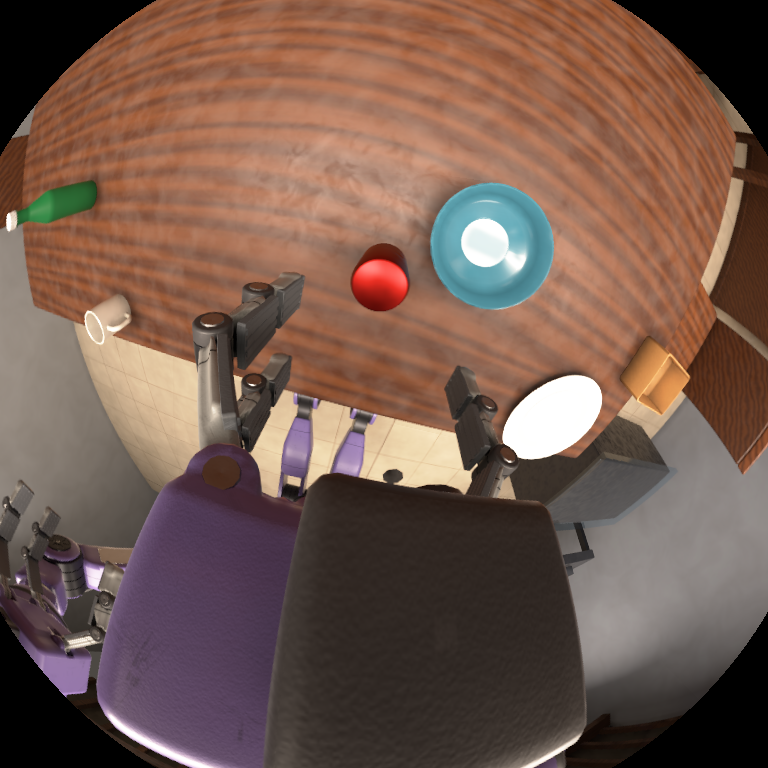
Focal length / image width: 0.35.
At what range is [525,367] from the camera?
0.45m

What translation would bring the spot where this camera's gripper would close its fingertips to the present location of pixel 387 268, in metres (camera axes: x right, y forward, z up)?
(0.009, 0.107, 0.108)

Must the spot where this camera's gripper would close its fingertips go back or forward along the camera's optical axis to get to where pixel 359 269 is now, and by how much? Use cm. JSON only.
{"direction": "forward", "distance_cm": 10.8}

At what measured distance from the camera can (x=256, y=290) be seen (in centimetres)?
10.1

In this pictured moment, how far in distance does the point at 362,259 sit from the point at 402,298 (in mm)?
61

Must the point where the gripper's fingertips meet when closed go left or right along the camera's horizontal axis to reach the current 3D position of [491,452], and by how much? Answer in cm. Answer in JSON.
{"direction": "right", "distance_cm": 5.5}

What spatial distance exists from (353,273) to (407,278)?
0.06m

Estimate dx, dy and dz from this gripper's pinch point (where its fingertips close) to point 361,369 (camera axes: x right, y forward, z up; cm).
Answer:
(-3.4, 31.8, 1.5)

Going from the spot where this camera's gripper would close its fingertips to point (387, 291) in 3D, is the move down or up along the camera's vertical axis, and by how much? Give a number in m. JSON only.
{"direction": "up", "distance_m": 0.088}

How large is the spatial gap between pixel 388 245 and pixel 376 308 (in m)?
0.11

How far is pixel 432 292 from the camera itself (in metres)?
0.38

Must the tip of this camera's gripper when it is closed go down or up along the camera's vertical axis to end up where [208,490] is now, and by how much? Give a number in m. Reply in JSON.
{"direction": "down", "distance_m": 0.029}

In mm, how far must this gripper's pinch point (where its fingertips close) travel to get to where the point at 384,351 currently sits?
298

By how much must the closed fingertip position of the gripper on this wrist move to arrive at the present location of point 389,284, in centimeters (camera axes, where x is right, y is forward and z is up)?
(1.2, 11.7, 9.4)

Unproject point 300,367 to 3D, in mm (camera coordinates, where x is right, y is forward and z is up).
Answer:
(-152, 474, 30)

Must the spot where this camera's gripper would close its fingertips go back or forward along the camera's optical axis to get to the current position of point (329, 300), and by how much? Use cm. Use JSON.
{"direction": "forward", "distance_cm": 24.2}

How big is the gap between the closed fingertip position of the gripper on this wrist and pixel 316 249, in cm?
28.2

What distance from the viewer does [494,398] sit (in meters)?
0.50

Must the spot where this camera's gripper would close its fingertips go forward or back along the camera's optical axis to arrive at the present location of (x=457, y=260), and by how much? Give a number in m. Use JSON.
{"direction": "forward", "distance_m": 0.185}

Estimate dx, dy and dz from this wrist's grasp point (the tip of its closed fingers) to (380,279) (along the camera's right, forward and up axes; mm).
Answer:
(2, 114, 99)
